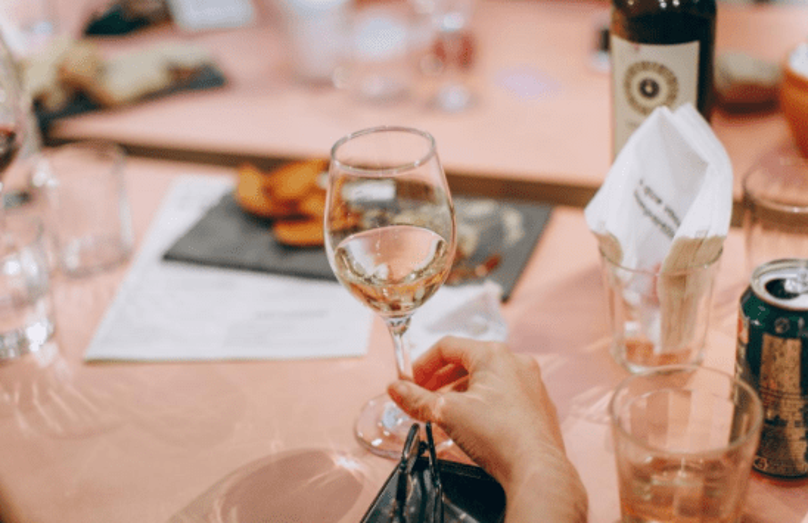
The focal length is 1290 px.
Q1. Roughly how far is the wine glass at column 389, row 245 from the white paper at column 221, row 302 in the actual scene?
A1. Around 22.9 centimeters, point to point.

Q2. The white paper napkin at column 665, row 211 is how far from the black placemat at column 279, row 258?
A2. My estimate is 32.6 centimeters.

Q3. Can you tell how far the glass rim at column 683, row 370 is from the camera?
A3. Its depth is about 70.2 centimeters.

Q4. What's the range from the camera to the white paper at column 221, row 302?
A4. It's roughly 97.4 centimeters from the lens.

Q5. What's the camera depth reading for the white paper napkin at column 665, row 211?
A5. 82.1 centimeters.

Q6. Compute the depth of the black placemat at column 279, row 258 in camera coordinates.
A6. Maybe 101.1 centimeters.

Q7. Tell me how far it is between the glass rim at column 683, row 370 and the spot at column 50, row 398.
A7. Best guess: 43.2 centimeters.

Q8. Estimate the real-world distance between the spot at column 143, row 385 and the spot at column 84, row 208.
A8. 23.0 centimeters or so.

